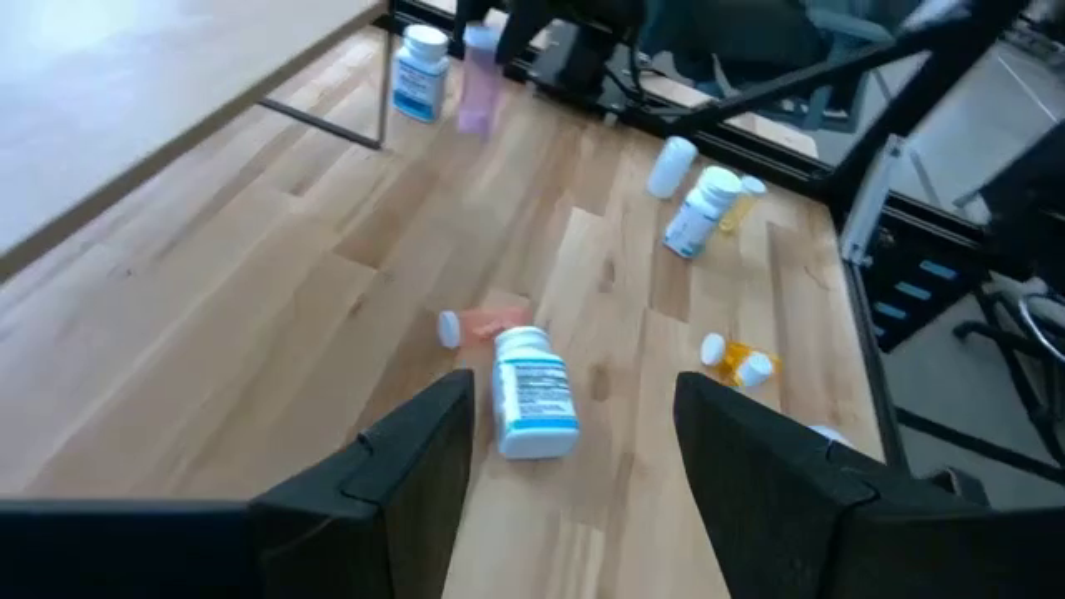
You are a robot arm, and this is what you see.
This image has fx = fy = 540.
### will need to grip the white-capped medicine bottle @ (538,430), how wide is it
0.050 m.

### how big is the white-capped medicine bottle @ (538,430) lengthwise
0.090 m.

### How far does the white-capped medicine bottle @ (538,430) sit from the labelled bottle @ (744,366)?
0.156 m.

